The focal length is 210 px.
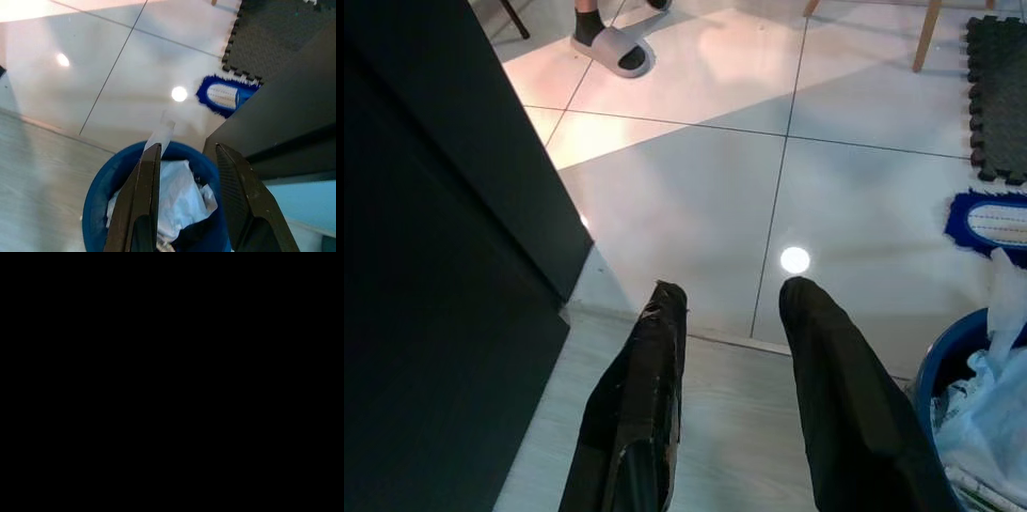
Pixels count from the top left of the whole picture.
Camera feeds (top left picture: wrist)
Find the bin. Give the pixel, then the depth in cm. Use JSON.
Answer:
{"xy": [99, 210], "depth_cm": 43.1}

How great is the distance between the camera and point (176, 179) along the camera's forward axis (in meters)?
0.46

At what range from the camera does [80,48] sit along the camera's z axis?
32.10 inches

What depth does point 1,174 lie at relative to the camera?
64.4cm

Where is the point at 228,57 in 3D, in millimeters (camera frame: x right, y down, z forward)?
(239, -267, 848)

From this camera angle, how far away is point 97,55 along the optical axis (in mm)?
813

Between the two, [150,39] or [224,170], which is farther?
[150,39]

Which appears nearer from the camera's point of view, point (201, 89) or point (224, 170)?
point (224, 170)

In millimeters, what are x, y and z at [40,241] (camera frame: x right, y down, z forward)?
(-363, 331, 598)

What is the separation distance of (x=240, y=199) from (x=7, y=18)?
1.08 meters

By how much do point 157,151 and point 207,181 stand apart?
381 millimetres

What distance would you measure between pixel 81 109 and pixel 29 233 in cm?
39.4

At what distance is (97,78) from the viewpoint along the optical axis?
782mm

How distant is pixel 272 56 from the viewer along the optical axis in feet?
2.85

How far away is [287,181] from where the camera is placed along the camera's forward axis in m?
0.25

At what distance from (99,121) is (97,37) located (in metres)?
0.36

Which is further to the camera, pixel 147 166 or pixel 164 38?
pixel 164 38

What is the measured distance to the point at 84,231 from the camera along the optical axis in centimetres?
37.2
